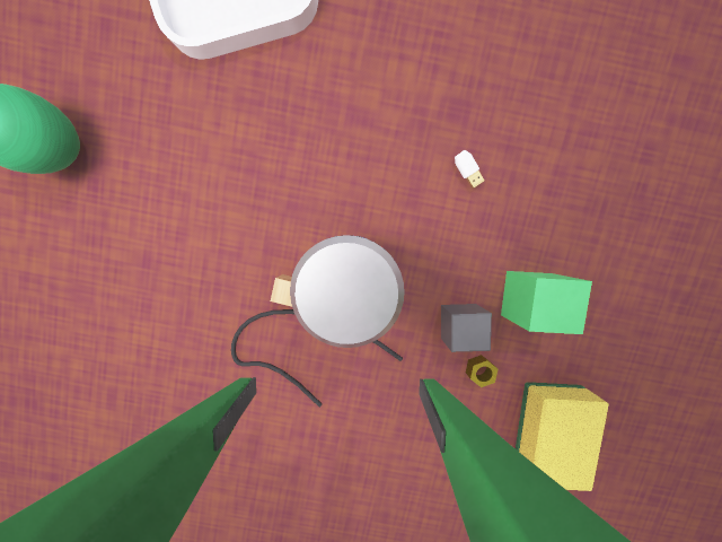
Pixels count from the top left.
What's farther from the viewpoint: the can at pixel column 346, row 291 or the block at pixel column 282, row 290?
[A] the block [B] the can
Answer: [A] the block
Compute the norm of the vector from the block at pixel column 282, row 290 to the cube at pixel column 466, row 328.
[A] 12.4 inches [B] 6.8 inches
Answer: [B] 6.8 inches
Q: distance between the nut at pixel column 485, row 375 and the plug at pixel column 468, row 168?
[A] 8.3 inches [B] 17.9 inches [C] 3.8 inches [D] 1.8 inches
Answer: [A] 8.3 inches
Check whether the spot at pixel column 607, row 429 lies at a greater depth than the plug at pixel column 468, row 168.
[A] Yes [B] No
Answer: [A] Yes
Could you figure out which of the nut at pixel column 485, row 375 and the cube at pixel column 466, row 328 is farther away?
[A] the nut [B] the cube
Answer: [A] the nut
